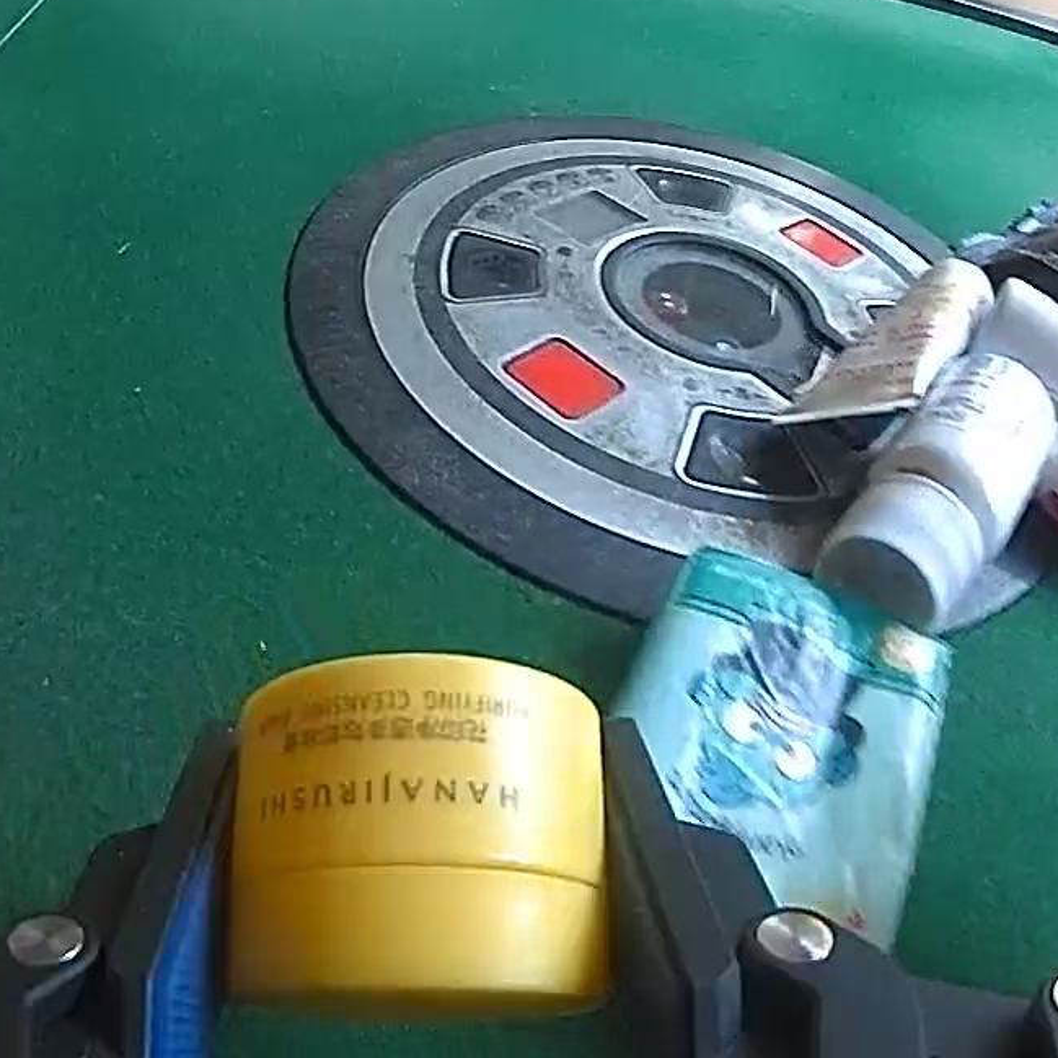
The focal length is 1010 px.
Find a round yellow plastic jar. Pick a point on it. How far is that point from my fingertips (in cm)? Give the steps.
Where the fingertips would meet: pixel (420, 749), depth ~ 13.1 cm
Round yellow plastic jar: pixel (418, 825), depth ~ 8.5 cm
Forward = object depth - fingertip depth = 8.5 - 13.1 = -4.6 cm
Right of the fingertips ~ 0.0 cm
Down from the fingertips ~ -0.5 cm
Straight-line distance = sqrt(forward**2 + right**2 + down**2) = sqrt((-4.6)**2 + 0.0**2 + (-0.5)**2) = 4.6 cm
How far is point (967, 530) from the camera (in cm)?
17.4
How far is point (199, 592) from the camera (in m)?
0.186
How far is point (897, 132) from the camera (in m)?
0.378
